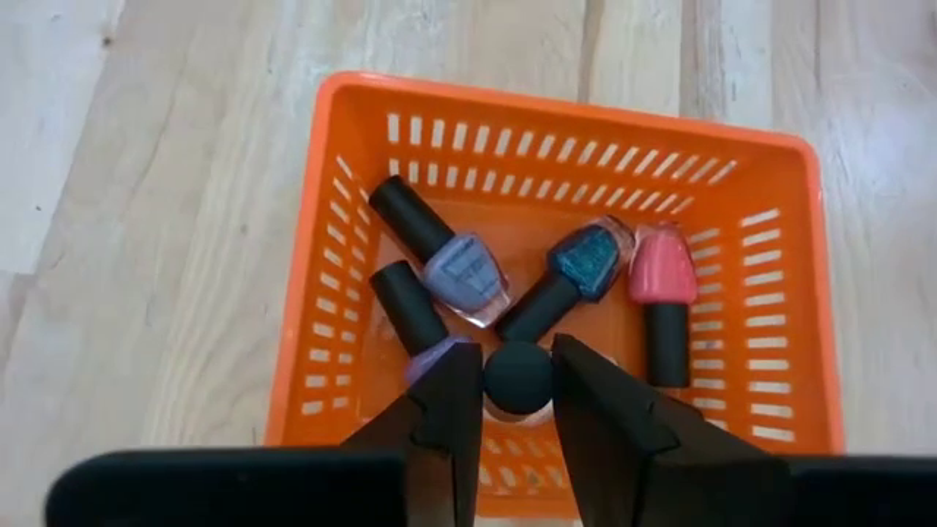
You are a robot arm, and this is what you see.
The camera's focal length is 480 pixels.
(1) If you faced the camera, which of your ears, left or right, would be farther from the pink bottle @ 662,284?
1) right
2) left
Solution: 1
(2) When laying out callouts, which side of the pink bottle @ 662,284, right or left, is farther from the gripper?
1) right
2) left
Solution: 1
